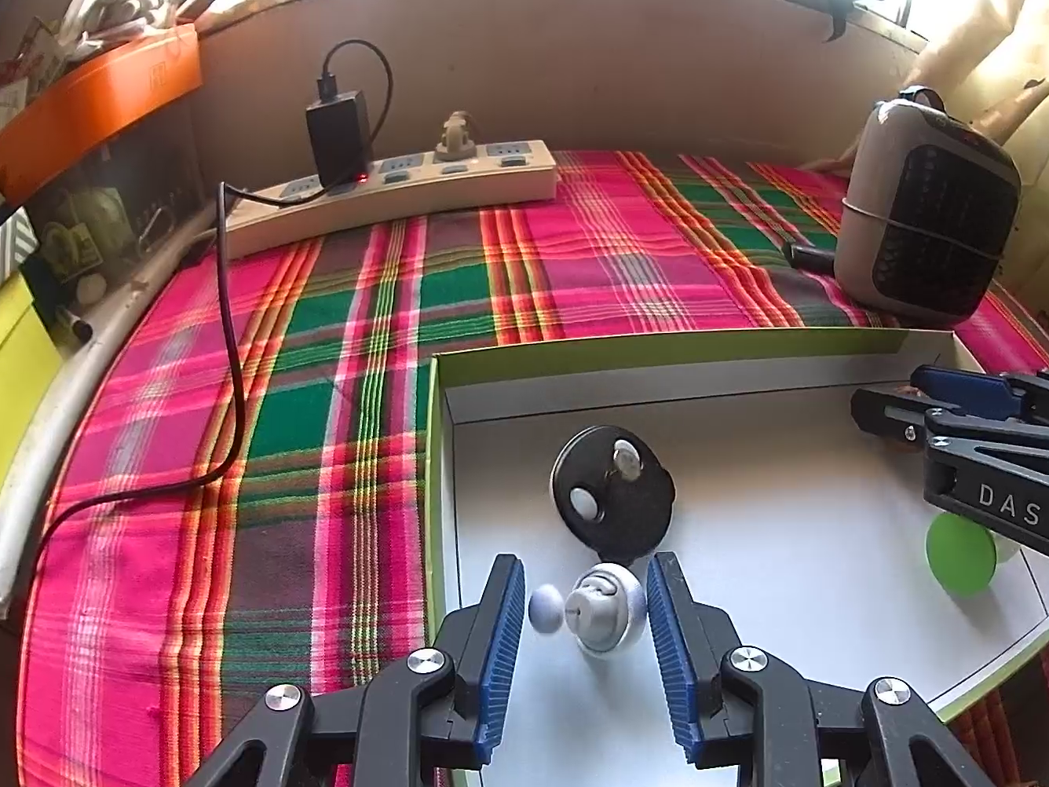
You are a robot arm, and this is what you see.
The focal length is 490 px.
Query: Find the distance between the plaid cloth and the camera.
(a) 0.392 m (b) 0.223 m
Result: (b)
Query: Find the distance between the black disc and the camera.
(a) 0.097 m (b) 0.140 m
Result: (b)
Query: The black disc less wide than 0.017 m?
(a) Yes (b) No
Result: (b)
